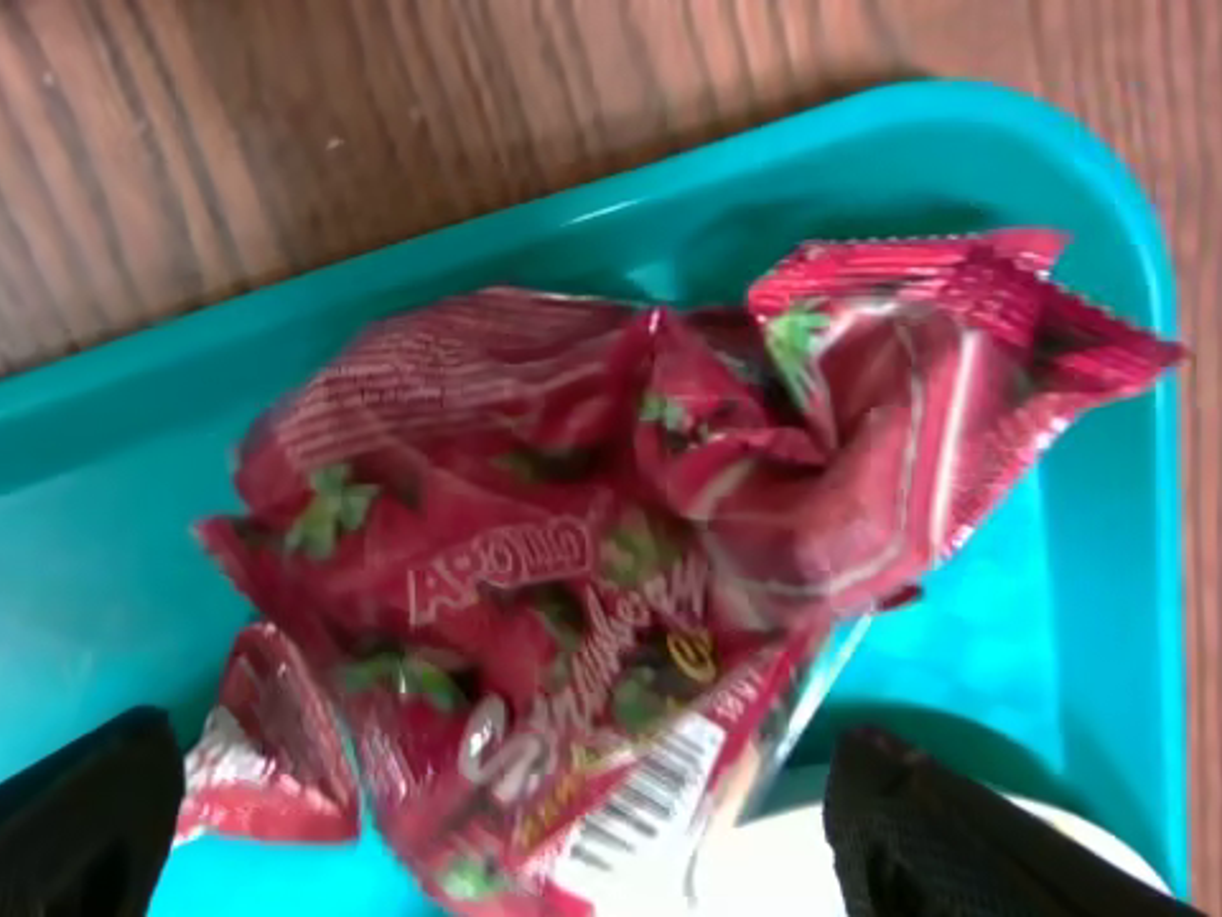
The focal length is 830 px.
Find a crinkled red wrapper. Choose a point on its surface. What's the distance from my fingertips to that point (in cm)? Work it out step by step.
Where the fingertips would meet: at (499, 754), depth ≈ 9.5 cm
Crinkled red wrapper: at (586, 495), depth ≈ 10.2 cm
Ahead = object depth - fingertip depth = 10.2 - 9.5 = 0.7 cm
Right of the fingertips ≈ 1.1 cm
Down from the fingertips ≈ -2.9 cm
Total distance = √(ahead² + right² + down²) = √(0.7² + 1.1² + (-2.9)²) = 3.2 cm
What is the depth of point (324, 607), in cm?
9.5
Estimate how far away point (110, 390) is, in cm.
11.2
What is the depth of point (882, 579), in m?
0.10
